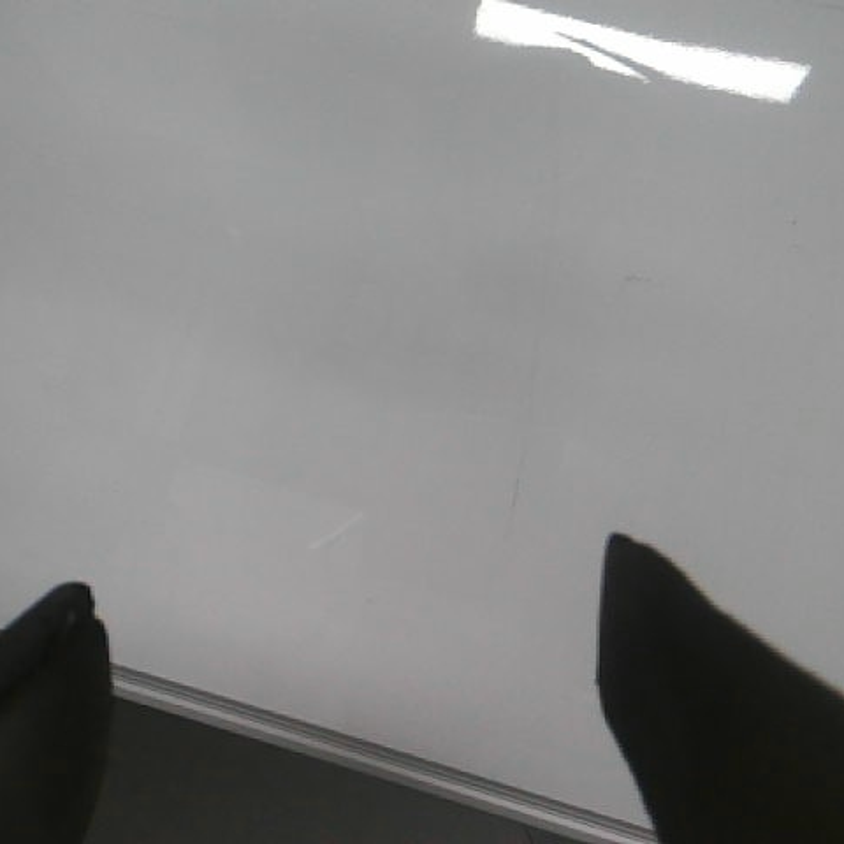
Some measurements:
Measured from the fingertips in the gripper frame, the board near (227, 264) lies 0.047 m to the left, 0.004 m up and 0.235 m forward.
